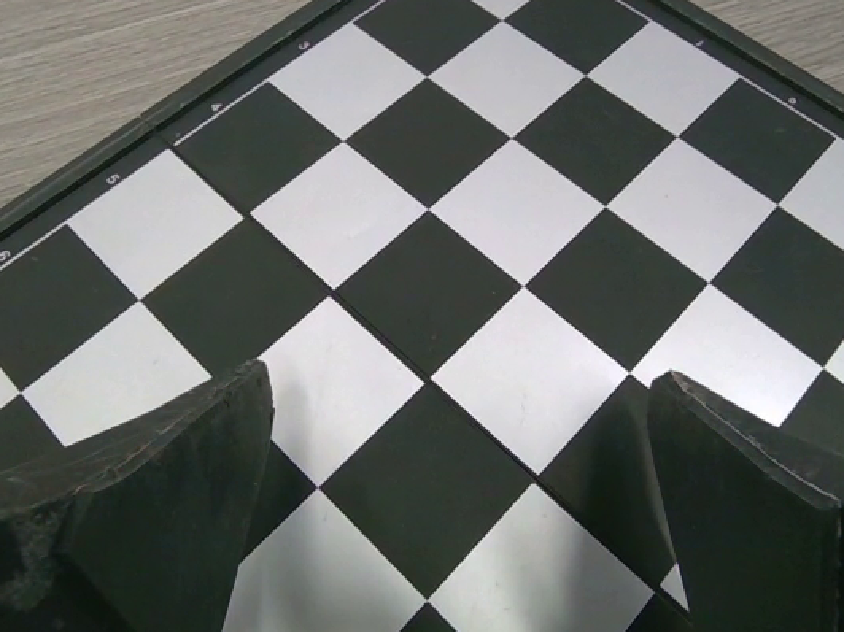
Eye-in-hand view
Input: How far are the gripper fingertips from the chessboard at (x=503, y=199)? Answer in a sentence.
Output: Distance is 7 centimeters.
